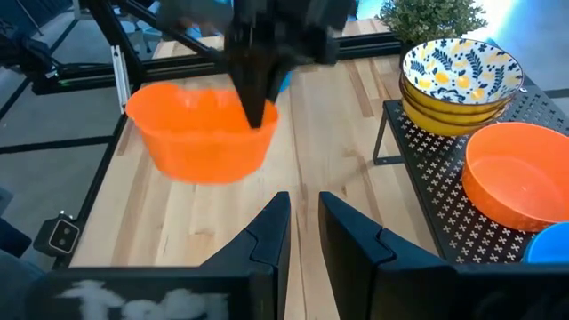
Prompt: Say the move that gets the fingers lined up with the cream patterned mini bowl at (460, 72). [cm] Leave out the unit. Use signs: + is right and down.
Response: [21, -3]

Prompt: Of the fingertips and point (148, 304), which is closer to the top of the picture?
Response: the fingertips

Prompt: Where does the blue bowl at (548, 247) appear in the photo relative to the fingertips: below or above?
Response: below

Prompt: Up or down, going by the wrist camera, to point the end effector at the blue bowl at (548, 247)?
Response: down

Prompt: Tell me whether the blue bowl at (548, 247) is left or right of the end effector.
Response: right

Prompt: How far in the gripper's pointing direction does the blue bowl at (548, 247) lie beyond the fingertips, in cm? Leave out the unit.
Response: 10

